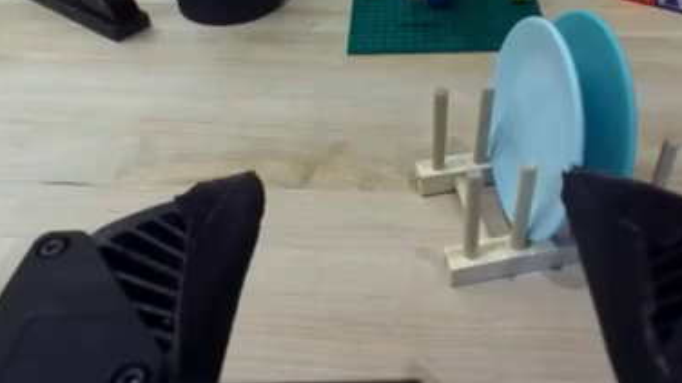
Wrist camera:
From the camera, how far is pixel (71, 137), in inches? 18.4 in
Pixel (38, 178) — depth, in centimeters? 44.0 cm
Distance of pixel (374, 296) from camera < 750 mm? yep
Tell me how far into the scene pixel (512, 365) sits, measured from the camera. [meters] 0.314 m
